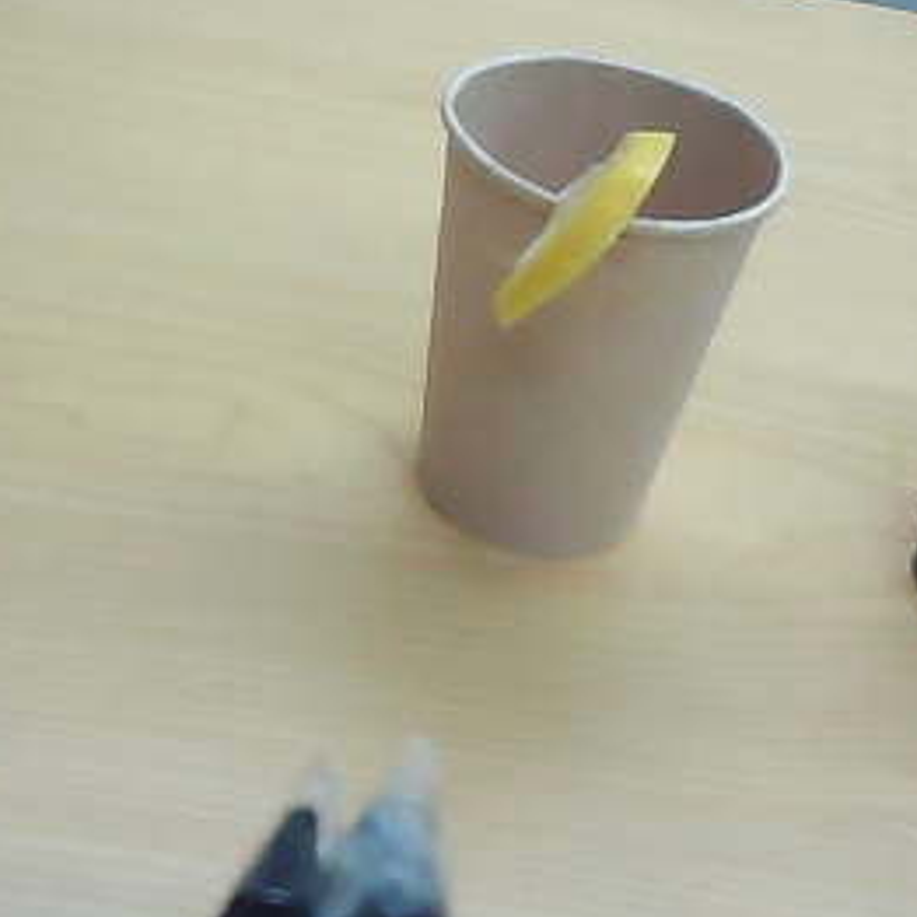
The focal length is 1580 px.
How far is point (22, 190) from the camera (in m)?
0.45
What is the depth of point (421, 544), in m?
0.35
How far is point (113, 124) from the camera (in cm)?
49.0
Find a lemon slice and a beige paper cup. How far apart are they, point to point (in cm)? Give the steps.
Lemon slice: at (593, 208), depth ≈ 27.6 cm
Beige paper cup: at (547, 418), depth ≈ 32.7 cm
Difference across the image ≈ 4.3 cm
Depth difference = 32.7 − 27.6 = 5.1 cm
Distance = √(difference across the image² + depth difference²) = √(4.3² + 5.1²) = 6.7 cm
